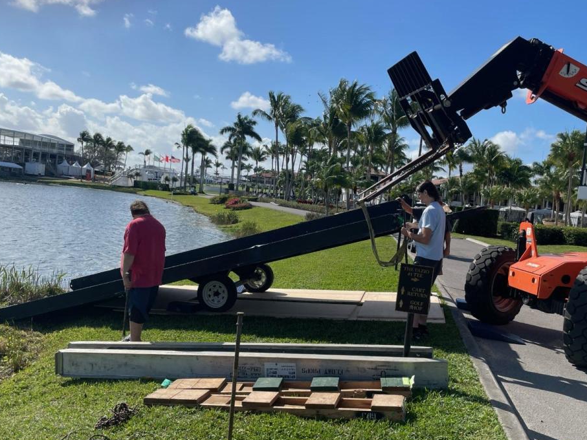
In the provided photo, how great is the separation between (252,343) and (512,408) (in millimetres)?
2705

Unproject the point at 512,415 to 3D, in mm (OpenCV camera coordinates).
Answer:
(1896, 1697, 4383)

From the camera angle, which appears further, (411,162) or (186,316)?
(186,316)

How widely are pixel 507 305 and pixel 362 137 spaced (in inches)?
1893

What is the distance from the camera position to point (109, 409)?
463cm

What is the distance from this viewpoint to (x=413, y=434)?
13.1 feet

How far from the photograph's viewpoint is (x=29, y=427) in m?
4.45

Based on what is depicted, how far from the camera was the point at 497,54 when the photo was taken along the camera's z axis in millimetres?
6550

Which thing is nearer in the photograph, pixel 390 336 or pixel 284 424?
pixel 284 424

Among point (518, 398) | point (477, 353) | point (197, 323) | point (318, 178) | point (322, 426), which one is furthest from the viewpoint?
point (318, 178)

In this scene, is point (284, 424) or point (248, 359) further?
point (248, 359)

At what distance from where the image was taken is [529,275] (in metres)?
6.63

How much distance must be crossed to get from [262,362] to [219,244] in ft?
14.7

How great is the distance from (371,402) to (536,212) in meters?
70.2

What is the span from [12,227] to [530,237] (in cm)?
2472

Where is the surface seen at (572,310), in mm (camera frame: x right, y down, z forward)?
(3143, 1025, 5712)

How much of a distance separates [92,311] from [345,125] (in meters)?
50.2

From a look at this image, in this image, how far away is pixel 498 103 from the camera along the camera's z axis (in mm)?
6894

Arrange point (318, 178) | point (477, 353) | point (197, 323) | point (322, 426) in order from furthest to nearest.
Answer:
1. point (318, 178)
2. point (197, 323)
3. point (477, 353)
4. point (322, 426)

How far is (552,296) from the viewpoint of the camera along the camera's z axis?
6597 millimetres

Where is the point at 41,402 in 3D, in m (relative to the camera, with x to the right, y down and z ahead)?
(-2.60, 1.88, 5.18)

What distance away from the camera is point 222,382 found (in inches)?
195

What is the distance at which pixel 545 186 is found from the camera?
63.1m
